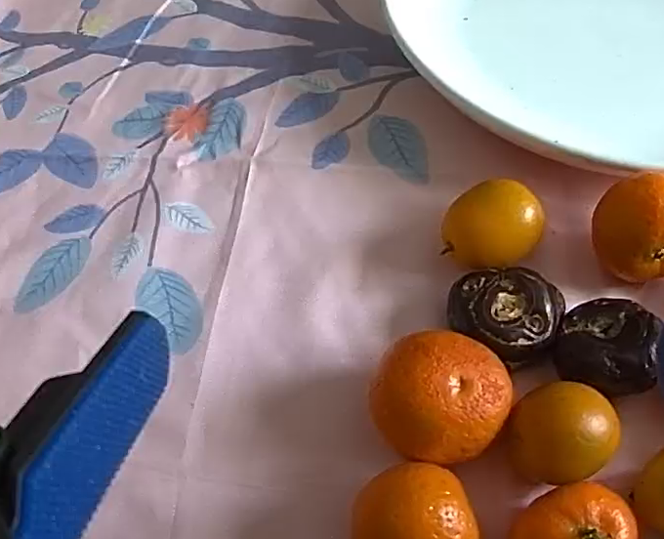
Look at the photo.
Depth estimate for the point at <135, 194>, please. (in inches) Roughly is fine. 11 inches.
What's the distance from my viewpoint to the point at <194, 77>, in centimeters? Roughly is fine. 32 centimeters.
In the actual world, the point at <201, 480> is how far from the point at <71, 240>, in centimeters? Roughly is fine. 13 centimeters.
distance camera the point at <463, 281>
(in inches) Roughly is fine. 9 inches.
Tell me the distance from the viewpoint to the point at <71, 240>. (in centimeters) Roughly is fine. 27 centimeters.
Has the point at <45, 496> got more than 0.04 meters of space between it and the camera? Yes.
